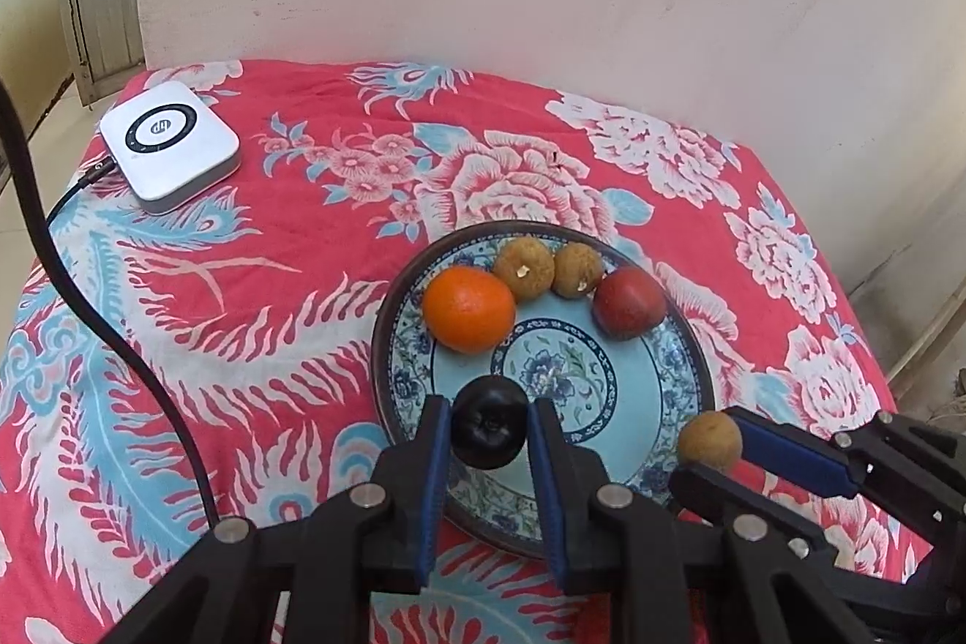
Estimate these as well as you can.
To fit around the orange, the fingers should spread 3 cm.
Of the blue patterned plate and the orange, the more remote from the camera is the blue patterned plate.
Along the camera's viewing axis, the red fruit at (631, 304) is 18 cm out.
